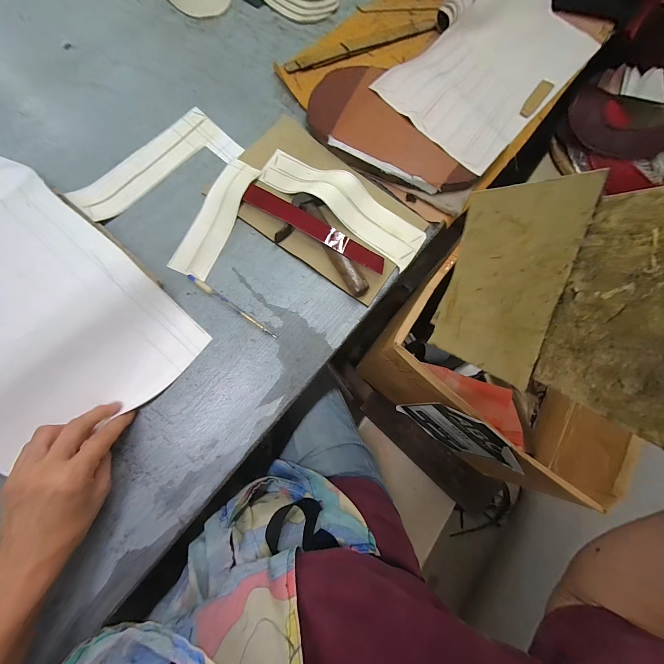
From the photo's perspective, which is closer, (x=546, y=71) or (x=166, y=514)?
(x=166, y=514)

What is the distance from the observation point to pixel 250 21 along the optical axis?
524 millimetres

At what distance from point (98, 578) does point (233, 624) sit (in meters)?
0.20

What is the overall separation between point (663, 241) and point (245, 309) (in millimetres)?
388

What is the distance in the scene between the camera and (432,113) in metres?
0.47

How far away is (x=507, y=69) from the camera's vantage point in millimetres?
552

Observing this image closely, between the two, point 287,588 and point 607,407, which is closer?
point 607,407

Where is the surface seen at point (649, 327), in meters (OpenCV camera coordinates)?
(0.202, -0.003, 0.183)

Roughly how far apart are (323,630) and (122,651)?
18.2 centimetres

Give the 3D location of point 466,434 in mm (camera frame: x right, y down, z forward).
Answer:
(200, 152, 427)

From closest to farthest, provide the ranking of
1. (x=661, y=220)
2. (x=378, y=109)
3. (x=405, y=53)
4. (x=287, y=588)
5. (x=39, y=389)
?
(x=661, y=220) → (x=287, y=588) → (x=39, y=389) → (x=378, y=109) → (x=405, y=53)

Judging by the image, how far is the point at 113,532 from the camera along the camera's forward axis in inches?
12.45

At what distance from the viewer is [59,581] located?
298 millimetres

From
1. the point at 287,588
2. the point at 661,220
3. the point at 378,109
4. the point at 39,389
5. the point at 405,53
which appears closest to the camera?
the point at 661,220

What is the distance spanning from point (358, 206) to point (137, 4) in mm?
556

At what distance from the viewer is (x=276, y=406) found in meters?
0.37

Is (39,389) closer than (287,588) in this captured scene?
No

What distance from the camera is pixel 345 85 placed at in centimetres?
47.0

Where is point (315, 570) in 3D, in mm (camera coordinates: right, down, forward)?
(-14, 198, 238)

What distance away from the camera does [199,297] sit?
389 mm

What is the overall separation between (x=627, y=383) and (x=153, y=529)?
1.497 ft

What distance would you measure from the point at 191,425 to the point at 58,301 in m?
0.21

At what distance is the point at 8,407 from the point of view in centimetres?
30.7
